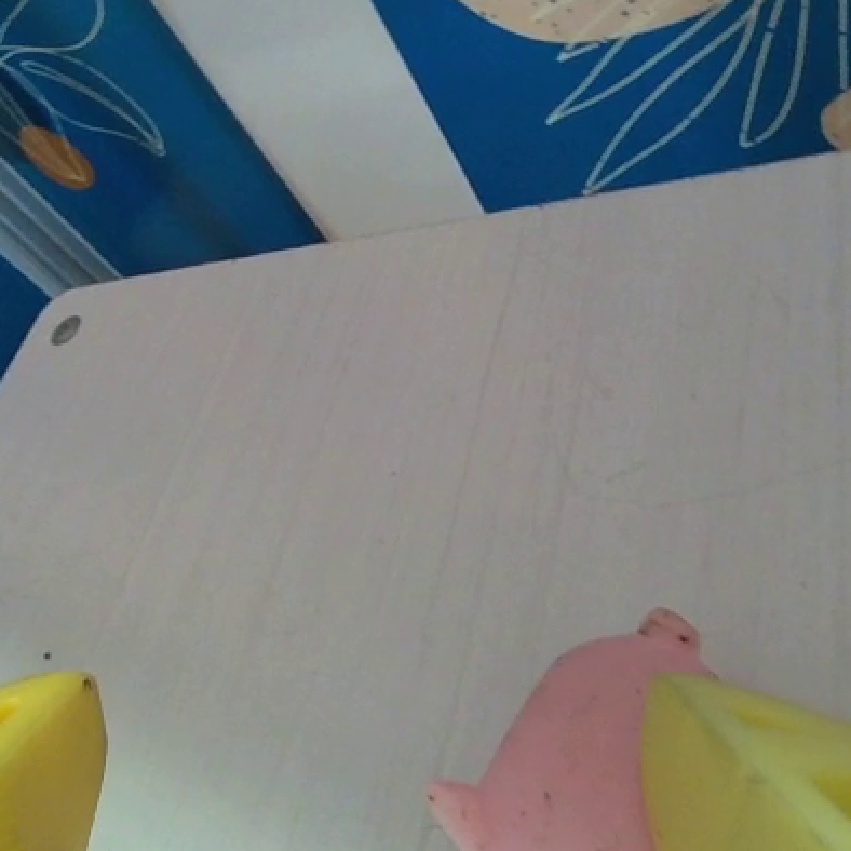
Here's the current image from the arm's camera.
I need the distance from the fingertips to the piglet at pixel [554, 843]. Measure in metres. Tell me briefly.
Something like 0.024 m.
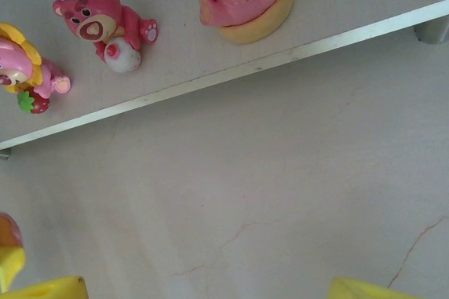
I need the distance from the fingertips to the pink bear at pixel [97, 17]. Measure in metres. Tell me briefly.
Something like 0.167 m.
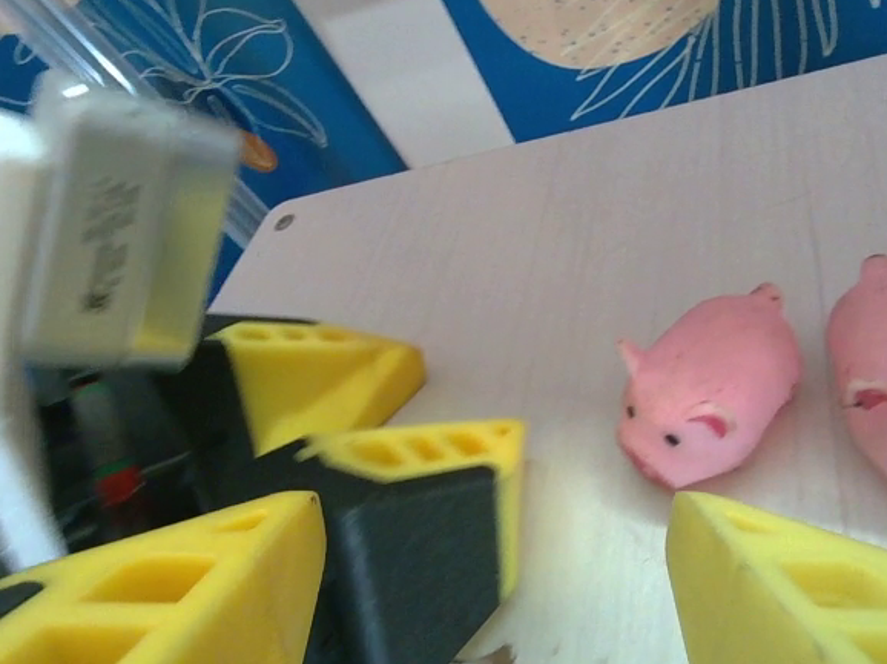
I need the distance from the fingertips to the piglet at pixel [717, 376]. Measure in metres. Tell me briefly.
Something like 0.060 m.
